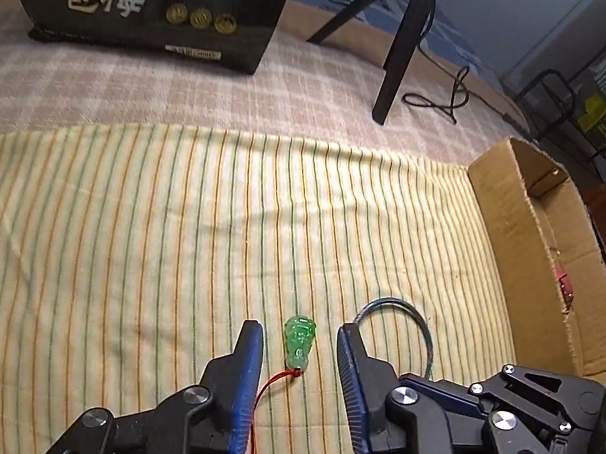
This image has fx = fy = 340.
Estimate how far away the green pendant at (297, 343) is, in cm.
18.6
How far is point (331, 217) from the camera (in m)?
0.219
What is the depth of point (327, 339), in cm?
18.3
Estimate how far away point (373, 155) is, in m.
0.254
